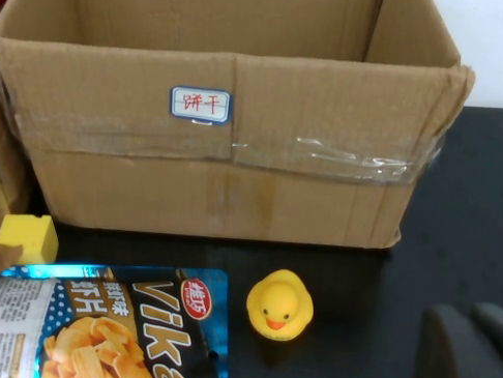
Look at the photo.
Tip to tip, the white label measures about 4cm.
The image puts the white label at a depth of 39cm.
